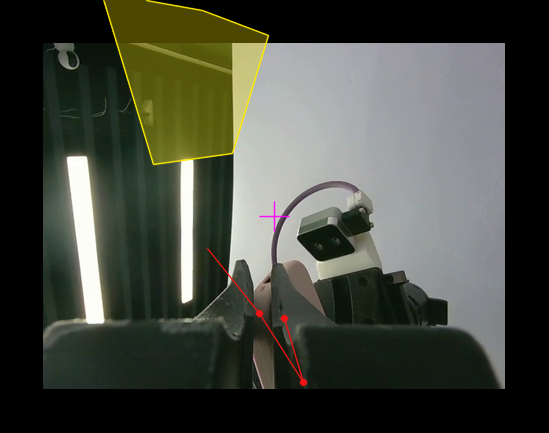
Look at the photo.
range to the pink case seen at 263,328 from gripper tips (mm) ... 43
